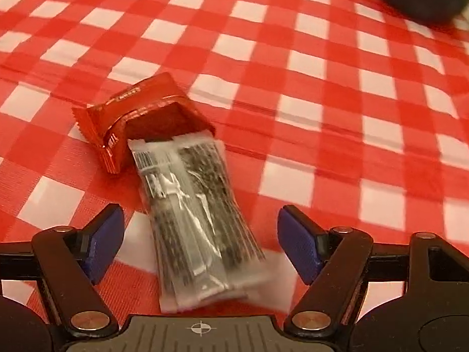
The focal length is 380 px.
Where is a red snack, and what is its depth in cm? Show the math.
Location: (155, 110)
Edge pixels: (90, 142), (191, 100)
Size in the image = √((191 − 90)² + (142 − 100)²) = 109 px
Physical size ≈ 5.6 cm
Distance = focal length × physical size ÷ size in the image = 380 × 5.6 ÷ 109 = 19.5 cm
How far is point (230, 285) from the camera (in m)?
0.137
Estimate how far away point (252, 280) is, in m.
0.140
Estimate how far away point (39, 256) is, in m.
0.079
